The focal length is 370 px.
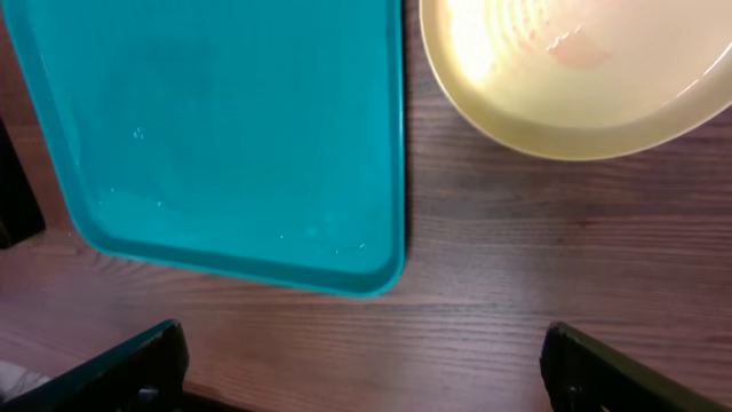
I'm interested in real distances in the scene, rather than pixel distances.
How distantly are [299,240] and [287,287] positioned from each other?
58mm

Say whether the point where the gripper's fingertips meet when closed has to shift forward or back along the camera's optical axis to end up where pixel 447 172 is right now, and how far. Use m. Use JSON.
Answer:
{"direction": "forward", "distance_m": 0.184}

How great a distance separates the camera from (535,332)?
0.29 metres

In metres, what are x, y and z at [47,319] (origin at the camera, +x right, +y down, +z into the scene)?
(-0.488, 0.178, 0.569)

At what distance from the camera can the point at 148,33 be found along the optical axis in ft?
1.09

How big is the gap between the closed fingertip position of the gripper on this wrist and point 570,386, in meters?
0.05

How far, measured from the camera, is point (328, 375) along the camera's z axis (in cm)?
39.1

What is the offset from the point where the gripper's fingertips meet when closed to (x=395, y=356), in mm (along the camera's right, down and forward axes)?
(31, 109, 257)

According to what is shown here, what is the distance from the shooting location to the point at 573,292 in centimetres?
27.3

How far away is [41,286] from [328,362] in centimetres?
47.1

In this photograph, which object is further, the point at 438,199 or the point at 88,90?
the point at 88,90

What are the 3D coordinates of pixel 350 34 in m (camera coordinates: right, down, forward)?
(-0.009, -0.125, 0.272)

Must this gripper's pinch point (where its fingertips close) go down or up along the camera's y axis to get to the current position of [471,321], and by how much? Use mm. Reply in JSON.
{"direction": "down", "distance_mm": 63}

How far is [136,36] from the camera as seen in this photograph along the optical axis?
0.34 meters

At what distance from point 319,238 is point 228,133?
0.13 metres

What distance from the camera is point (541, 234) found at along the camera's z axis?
0.27 m

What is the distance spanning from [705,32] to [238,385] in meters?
0.53

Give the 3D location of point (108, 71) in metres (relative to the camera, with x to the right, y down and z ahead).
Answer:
(-0.252, -0.132, 0.363)

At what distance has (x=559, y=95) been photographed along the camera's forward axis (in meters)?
0.23

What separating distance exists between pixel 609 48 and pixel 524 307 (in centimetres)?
18.9

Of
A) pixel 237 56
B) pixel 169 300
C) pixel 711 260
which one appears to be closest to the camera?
pixel 711 260

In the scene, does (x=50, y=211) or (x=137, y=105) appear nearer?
(x=137, y=105)

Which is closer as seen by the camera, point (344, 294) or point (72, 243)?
point (344, 294)

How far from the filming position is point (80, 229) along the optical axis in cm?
44.0

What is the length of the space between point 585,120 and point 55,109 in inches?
20.19

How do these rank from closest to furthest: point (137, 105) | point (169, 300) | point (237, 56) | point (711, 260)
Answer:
point (711, 260)
point (237, 56)
point (137, 105)
point (169, 300)

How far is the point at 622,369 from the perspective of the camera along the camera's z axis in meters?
0.07
